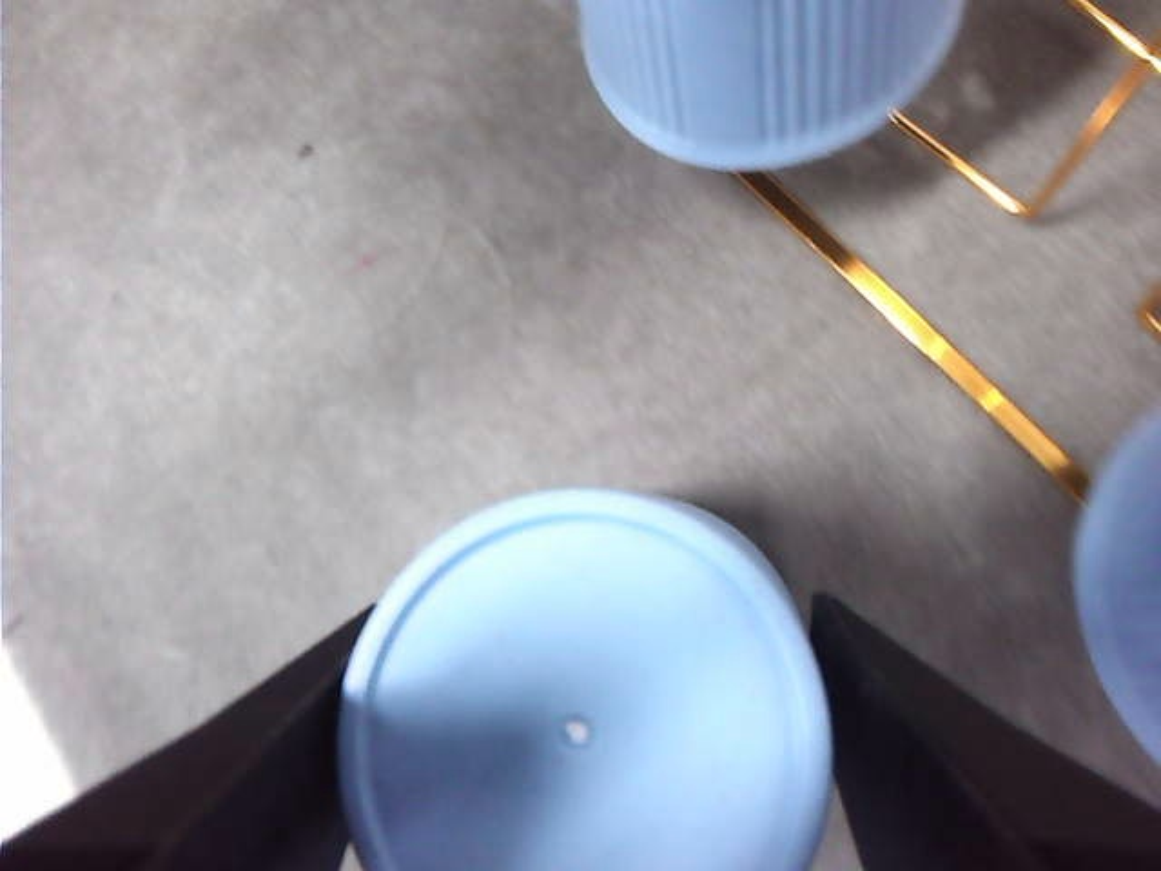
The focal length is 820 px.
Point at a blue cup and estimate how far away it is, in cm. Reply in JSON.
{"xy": [719, 82], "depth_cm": 14.3}
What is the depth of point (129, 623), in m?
0.223
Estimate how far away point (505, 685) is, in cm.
9.4
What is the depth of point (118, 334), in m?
0.243
